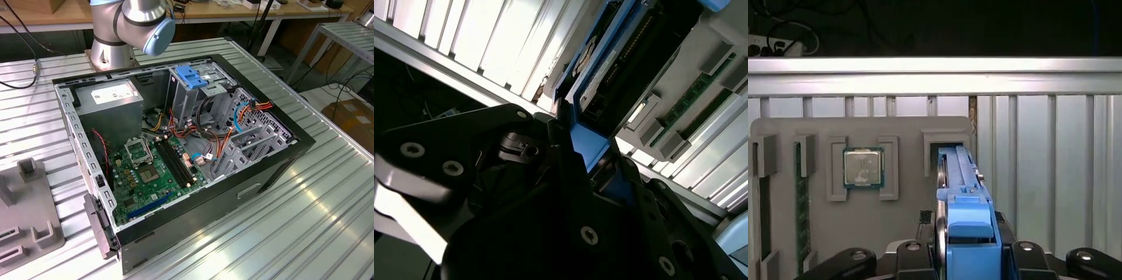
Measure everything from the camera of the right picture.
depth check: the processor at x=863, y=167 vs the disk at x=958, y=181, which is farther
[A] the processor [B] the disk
[A]
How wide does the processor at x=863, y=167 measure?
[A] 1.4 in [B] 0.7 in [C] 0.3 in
[A]
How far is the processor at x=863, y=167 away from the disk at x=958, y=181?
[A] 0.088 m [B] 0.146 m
[B]
